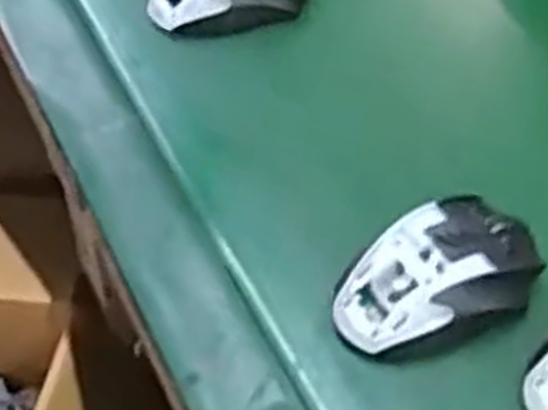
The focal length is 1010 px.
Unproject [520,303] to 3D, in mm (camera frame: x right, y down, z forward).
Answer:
(130, 52, 531)

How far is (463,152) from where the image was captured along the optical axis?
0.647m

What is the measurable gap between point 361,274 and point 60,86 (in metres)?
0.245

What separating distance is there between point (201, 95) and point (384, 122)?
0.122 m

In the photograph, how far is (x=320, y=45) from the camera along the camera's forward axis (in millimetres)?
703

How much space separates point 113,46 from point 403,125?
203 millimetres

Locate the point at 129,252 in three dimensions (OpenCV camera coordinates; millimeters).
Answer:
(-78, 25, 554)

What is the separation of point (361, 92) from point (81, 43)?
0.630 ft

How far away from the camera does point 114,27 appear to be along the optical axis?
2.321 ft

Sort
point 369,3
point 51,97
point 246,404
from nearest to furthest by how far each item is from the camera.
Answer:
1. point 246,404
2. point 51,97
3. point 369,3

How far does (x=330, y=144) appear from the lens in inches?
25.83

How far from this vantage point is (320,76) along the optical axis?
2.262ft

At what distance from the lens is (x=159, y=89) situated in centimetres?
67.1

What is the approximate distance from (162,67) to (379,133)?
0.500 feet

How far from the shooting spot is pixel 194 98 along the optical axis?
0.672 m

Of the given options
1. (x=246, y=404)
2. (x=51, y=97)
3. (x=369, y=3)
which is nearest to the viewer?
(x=246, y=404)

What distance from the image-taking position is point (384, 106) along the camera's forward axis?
675mm

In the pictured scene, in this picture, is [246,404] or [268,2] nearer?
[246,404]

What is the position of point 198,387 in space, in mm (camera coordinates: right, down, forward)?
(-36, 88, 500)

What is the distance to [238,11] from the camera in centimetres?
69.0

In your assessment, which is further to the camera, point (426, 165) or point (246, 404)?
point (426, 165)

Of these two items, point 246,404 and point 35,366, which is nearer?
point 246,404

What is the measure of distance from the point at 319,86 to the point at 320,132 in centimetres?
3.9
